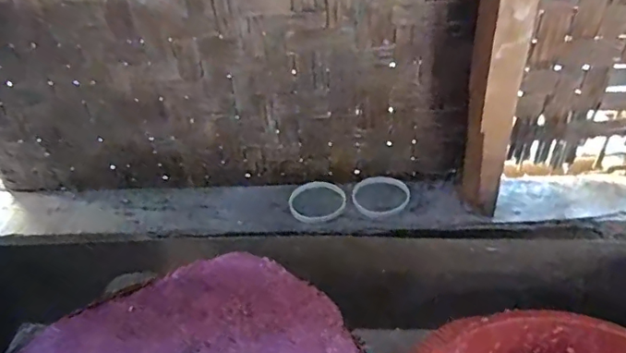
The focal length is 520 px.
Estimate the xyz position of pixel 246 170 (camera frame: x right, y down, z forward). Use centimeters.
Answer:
(-11.2, -1.0, 86.6)

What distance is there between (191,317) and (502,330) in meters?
0.36

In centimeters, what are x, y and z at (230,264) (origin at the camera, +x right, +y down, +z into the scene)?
(-9.7, 10.3, 60.6)

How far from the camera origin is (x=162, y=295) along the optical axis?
0.58m

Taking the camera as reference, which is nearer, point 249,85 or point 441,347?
point 441,347

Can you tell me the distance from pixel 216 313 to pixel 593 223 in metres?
0.56

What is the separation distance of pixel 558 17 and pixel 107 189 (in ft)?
2.48

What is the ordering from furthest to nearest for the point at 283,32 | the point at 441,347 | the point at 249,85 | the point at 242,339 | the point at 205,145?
the point at 205,145
the point at 249,85
the point at 283,32
the point at 441,347
the point at 242,339

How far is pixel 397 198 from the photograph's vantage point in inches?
32.49

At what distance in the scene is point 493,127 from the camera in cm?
67.2

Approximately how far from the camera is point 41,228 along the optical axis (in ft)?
2.79

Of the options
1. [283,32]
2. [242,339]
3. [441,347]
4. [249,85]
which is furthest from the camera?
[249,85]

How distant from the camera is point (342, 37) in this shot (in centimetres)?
68.7

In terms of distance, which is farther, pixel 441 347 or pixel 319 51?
pixel 319 51

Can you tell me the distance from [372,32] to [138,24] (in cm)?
31.4

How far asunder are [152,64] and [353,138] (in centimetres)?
31.7

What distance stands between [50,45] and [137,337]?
17.78 inches

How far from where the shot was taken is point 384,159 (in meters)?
0.84

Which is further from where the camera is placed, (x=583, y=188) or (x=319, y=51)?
(x=583, y=188)

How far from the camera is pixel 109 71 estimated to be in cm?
75.7

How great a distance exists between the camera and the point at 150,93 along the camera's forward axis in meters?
0.77

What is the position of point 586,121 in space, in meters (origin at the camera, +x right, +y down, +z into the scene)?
(0.416, -0.084, 0.785)

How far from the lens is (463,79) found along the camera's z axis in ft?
2.37
